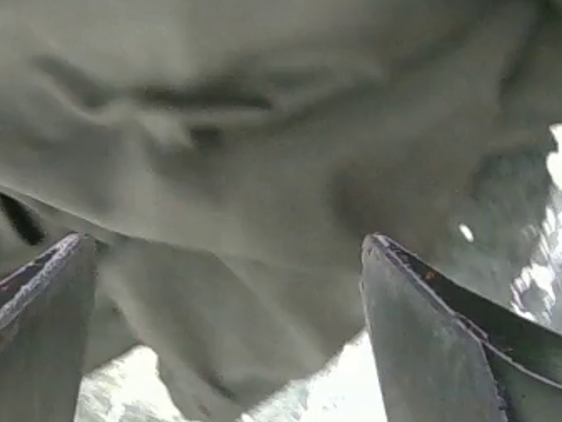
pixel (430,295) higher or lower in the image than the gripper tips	Lower.
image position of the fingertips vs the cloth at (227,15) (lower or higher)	Lower.
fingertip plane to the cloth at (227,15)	0.083 metres.
